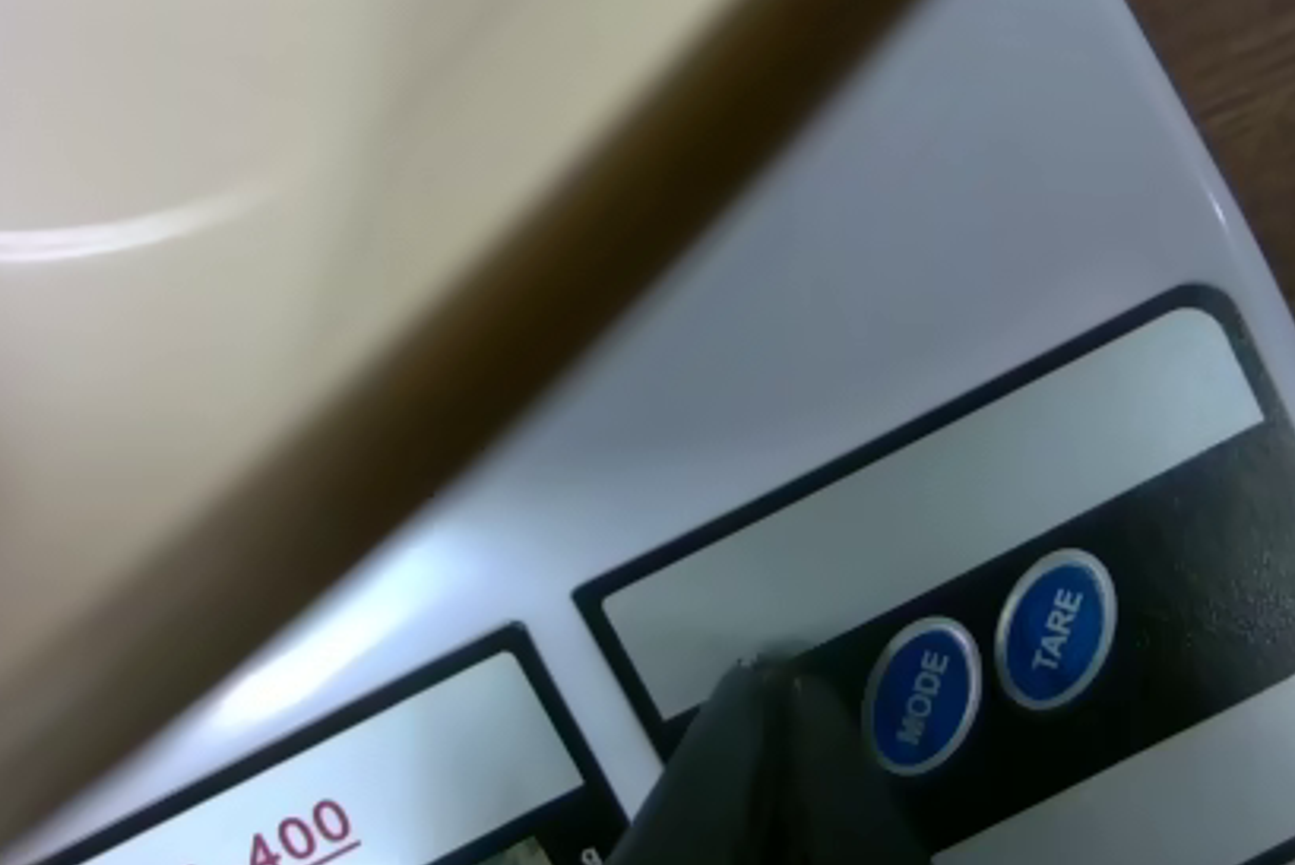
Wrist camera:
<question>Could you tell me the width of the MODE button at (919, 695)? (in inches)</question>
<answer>0.4 inches</answer>
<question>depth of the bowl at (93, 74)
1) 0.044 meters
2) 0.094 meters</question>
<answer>2</answer>
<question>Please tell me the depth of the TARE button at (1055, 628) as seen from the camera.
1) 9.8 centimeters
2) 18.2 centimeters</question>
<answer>1</answer>
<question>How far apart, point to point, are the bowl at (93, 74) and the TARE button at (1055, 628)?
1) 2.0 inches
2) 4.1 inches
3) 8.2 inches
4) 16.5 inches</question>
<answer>2</answer>
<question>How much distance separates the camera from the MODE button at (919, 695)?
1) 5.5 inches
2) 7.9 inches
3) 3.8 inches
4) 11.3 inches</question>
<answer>3</answer>
